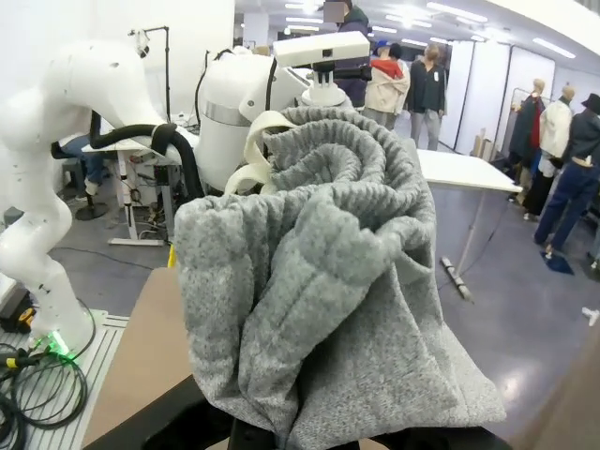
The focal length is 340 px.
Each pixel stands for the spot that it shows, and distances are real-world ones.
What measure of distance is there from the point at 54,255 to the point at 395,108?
154.08 inches

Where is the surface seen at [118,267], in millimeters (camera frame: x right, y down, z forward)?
(-1322, 240, 2241)

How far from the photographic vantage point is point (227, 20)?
3299mm

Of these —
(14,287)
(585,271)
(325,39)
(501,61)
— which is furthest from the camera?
(501,61)

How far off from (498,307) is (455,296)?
1.115 ft

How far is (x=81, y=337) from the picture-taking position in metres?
0.760

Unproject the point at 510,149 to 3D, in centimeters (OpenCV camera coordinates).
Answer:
(249.7, -101.1, 342.2)

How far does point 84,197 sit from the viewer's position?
3.198 metres

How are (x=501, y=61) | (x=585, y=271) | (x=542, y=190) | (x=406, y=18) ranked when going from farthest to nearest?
(x=406, y=18), (x=501, y=61), (x=542, y=190), (x=585, y=271)

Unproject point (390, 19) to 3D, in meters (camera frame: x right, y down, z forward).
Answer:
(1.614, -3.842, 5.084)

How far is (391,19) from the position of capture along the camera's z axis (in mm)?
5092

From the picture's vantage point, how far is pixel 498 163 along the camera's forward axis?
12.894ft

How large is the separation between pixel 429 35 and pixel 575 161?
4315 millimetres

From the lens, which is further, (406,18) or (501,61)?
(406,18)

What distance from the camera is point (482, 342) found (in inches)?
71.71

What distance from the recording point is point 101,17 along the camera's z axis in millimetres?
2821

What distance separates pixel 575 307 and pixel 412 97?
10.176ft

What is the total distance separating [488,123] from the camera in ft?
15.020

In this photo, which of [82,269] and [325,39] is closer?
[325,39]

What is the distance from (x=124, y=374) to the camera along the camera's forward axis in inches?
22.95

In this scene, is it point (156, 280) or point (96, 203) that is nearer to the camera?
point (156, 280)

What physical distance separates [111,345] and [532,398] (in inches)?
79.08

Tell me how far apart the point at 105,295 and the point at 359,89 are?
2351mm
